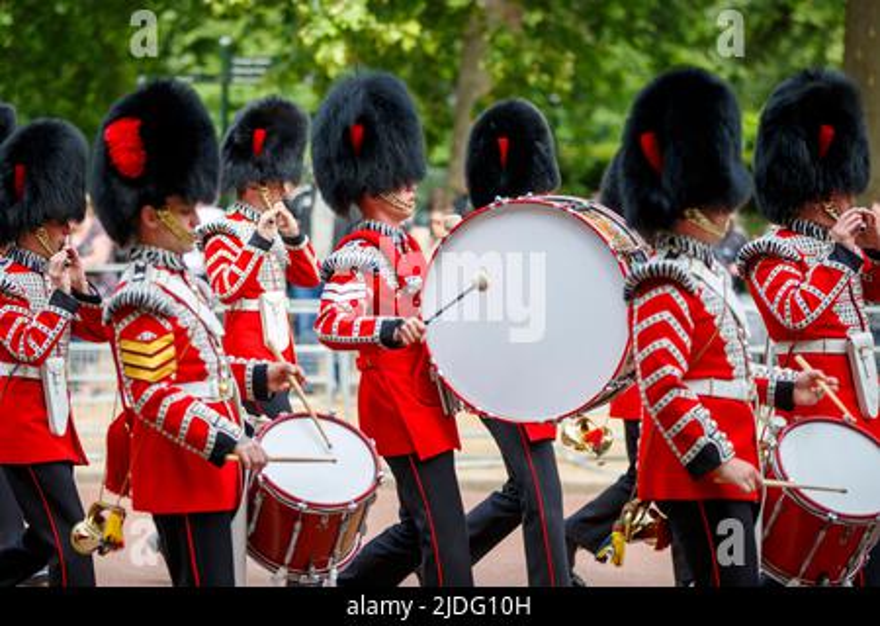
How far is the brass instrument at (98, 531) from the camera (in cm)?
1125.4
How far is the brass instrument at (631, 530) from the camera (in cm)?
1153.1
